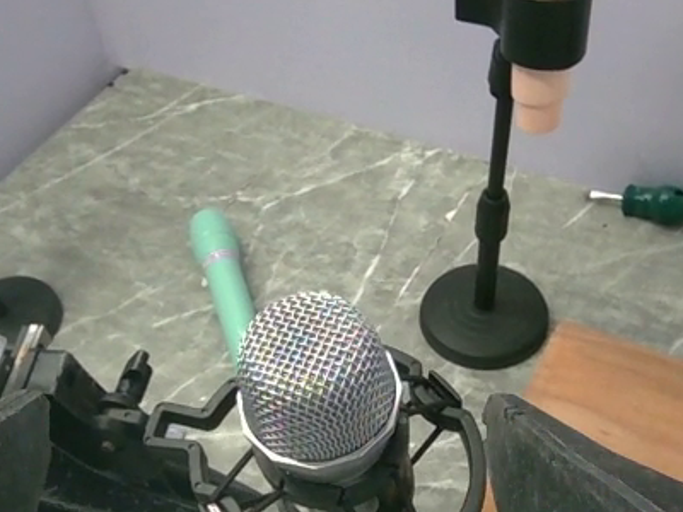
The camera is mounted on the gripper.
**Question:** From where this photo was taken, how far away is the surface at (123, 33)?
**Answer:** Somewhere near 98.1 cm.

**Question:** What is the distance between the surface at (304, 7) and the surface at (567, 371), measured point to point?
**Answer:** Around 46.2 cm.

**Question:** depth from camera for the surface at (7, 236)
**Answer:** Estimated at 80.2 cm.

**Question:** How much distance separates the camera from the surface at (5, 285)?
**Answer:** Roughly 72.4 cm from the viewpoint.

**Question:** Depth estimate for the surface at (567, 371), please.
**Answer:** Close to 60.8 cm.

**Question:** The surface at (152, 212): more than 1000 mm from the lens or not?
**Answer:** no

